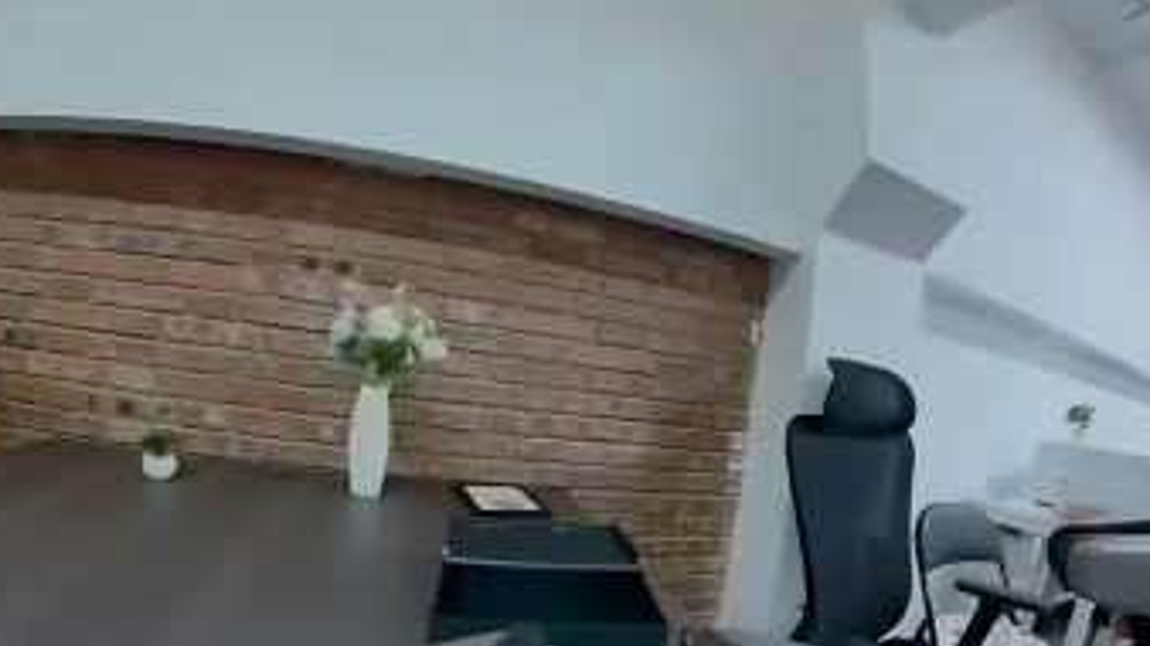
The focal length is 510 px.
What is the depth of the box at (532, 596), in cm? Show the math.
Physical size: about 25.6 cm
Endpoints: (437, 596), (651, 596)
Size in the image = 651 - 437 = 214 px
Depth = focal length * physical size / size in the image = 510 * 25.6 / 214 = 61.0 cm
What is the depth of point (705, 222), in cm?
114.3
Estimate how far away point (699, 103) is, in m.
1.11
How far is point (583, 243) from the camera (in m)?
1.19
